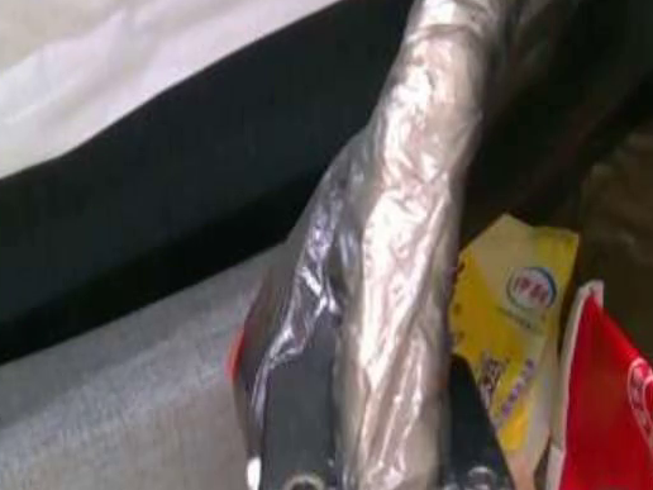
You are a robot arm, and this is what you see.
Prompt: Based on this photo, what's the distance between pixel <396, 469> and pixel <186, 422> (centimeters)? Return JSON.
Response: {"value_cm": 29.6}

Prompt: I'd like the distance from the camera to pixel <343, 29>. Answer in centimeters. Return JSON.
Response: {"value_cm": 32.4}

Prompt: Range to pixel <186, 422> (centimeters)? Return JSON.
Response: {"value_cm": 36.9}

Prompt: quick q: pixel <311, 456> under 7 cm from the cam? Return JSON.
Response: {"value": false}

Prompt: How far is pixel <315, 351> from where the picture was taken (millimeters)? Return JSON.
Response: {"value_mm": 125}

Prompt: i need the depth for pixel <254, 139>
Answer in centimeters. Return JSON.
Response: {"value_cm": 34.2}

